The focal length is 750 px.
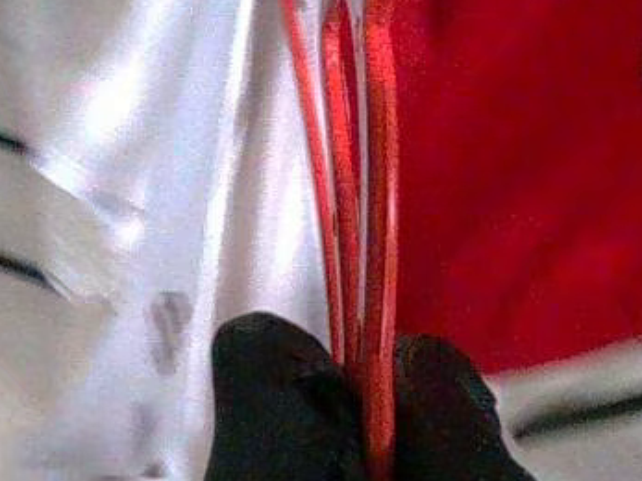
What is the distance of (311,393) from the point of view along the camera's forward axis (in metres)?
0.071

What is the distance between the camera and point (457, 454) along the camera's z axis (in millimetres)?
67

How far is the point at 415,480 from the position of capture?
0.218 ft

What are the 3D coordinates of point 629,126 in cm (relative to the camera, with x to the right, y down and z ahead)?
(14.4, -5.2, 35.6)

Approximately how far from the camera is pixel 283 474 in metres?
0.062

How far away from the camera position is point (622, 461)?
2.888 feet

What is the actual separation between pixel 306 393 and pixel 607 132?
1.098ft

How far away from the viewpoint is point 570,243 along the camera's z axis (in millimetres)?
414

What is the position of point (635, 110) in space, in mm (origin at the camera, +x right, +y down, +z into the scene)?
(144, -59, 351)

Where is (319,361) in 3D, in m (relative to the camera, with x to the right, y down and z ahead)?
(0.000, 0.013, 0.076)

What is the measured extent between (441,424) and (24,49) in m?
0.912

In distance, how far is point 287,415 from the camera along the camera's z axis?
2.66 inches

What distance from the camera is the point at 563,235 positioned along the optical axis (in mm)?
415

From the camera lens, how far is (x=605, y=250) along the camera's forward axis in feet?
1.301
